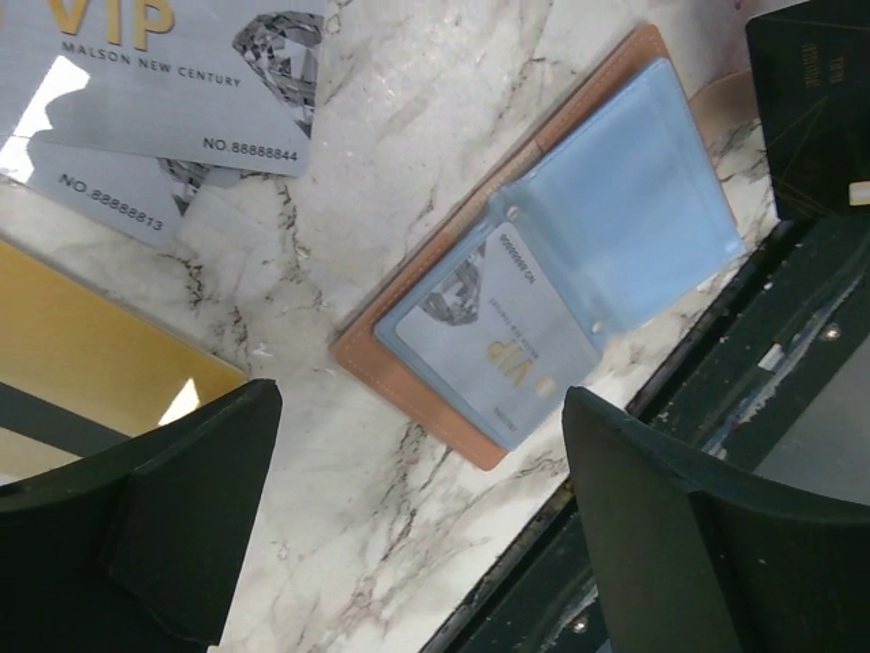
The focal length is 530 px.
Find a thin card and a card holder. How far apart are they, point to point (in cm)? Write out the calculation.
Thin card: pixel (494, 329), depth ≈ 19.8 cm
Card holder: pixel (617, 223), depth ≈ 20.1 cm
Difference across the image ≈ 6.2 cm
Depth difference = 20.1 - 19.8 = 0.3 cm
Total distance = √(difference across the image² + depth difference²) = √(6.2² + 0.3²) = 6.2 cm
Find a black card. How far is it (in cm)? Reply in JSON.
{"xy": [810, 46], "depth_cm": 15.4}
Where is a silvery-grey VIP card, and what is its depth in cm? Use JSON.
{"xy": [207, 80], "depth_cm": 13.5}
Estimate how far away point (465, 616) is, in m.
0.302
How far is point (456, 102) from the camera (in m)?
0.169
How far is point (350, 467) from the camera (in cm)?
21.3
